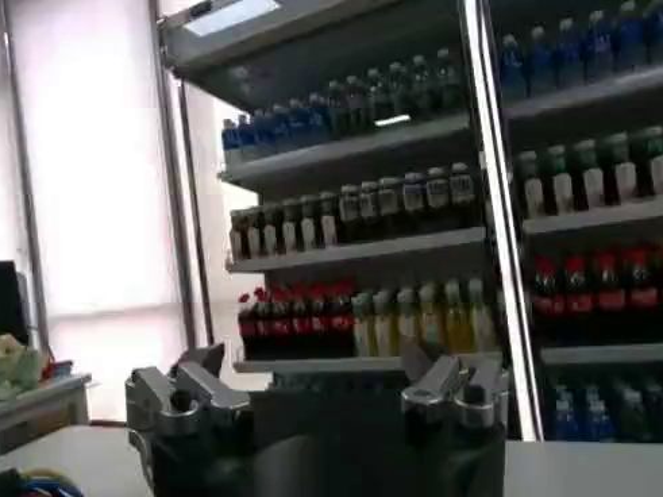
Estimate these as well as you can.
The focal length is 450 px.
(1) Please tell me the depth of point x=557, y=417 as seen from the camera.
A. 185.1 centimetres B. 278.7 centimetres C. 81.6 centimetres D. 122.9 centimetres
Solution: D.
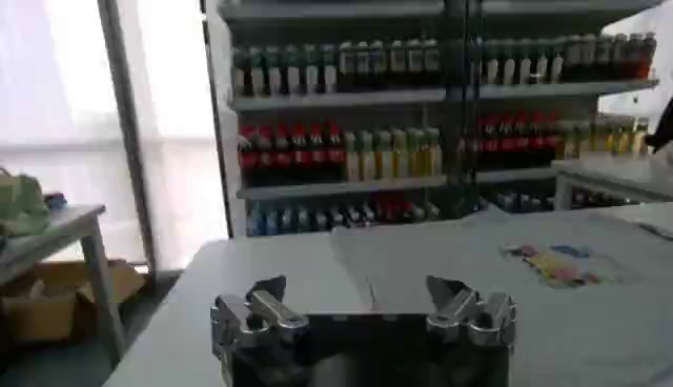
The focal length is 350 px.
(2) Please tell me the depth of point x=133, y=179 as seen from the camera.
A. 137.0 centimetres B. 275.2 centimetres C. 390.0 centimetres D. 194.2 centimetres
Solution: D.
